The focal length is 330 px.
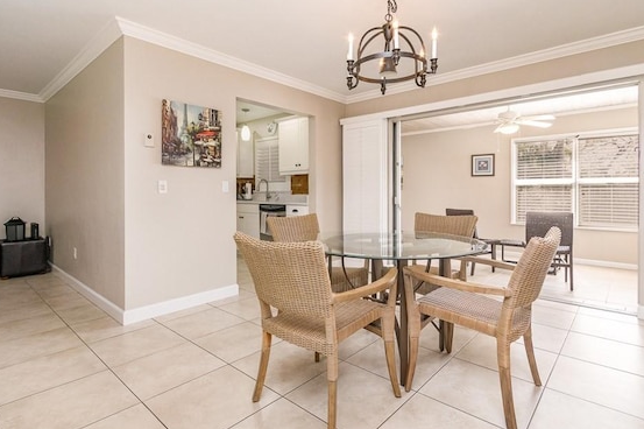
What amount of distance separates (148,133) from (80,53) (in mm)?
1296

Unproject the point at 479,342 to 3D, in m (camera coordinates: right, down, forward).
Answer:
(1.14, 0.92, 2.42)

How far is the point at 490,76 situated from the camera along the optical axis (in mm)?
3418

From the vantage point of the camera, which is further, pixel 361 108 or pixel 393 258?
pixel 361 108

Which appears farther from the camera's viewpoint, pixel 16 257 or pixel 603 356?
pixel 16 257

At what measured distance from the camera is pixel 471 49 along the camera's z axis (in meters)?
3.05

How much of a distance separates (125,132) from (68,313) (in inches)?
68.0

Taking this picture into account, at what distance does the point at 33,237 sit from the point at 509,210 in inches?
281

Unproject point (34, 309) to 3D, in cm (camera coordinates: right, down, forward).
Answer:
(-265, 87, 317)

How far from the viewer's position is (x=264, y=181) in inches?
248

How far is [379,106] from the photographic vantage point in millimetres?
4399

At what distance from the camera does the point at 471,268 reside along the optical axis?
4630 millimetres

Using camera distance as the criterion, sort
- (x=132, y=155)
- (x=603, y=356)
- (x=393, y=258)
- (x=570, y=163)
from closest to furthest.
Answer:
(x=393, y=258) < (x=603, y=356) < (x=132, y=155) < (x=570, y=163)

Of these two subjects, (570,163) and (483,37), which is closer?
(483,37)

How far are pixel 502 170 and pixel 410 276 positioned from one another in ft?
15.7

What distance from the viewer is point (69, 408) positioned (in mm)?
1732

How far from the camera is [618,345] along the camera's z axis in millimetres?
2312

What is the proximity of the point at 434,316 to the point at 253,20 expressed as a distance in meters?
2.50

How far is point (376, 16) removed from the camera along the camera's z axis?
2.49m

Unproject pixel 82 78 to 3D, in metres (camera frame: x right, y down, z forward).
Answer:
(-2.46, -1.40, 3.43)

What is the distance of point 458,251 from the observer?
1.96 m

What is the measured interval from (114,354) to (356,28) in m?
2.99

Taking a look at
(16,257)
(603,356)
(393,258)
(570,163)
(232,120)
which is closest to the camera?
(393,258)
